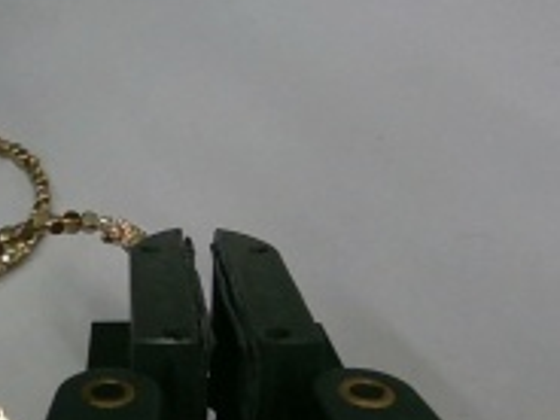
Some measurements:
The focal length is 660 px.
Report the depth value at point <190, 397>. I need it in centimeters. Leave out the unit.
7.3
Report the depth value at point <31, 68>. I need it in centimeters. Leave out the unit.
17.1
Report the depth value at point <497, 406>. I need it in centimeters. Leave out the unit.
13.4
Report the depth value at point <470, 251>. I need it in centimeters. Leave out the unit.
15.4
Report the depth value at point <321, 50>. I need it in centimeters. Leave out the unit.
18.7
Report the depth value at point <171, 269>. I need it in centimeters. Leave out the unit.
8.9
